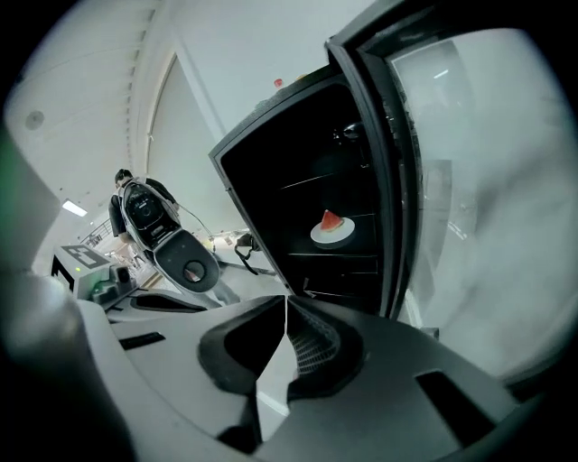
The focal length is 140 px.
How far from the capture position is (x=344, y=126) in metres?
0.20

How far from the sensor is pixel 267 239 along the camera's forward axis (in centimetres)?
42.8

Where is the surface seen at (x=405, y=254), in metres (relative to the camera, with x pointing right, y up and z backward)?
(0.177, -0.038, -0.169)

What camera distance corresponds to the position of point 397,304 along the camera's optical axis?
0.773ft

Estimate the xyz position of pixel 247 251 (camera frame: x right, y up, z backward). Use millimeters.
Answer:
(-410, -214, -1331)

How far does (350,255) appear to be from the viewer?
64.0 cm

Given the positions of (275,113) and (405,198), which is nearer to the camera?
(405,198)

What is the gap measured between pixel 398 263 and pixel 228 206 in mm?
1290

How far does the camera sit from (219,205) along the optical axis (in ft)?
4.10

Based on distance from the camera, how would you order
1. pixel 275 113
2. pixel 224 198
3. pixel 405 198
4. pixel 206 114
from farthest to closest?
1. pixel 224 198
2. pixel 206 114
3. pixel 275 113
4. pixel 405 198

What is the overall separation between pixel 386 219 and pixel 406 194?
0.04 meters

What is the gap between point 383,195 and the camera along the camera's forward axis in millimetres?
145

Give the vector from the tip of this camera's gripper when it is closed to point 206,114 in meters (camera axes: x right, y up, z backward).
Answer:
(-0.507, 0.779, -0.513)

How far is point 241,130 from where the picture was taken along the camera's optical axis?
0.24m

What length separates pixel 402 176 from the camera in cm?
12.0

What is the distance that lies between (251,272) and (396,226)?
65.13 inches

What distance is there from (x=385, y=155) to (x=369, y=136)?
26mm

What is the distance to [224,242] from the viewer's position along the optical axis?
5.126 feet

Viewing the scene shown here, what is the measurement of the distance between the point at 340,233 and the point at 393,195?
11.95 inches

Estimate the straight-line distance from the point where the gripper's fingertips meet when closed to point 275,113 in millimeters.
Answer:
271

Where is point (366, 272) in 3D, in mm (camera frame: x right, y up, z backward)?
(442, -245, -698)

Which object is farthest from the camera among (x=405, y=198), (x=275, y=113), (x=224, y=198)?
(x=224, y=198)

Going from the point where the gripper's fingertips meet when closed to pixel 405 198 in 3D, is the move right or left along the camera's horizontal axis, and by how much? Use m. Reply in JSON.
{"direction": "right", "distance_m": 0.145}

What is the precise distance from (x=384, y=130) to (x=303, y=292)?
60.5cm

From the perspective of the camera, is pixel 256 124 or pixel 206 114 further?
pixel 206 114
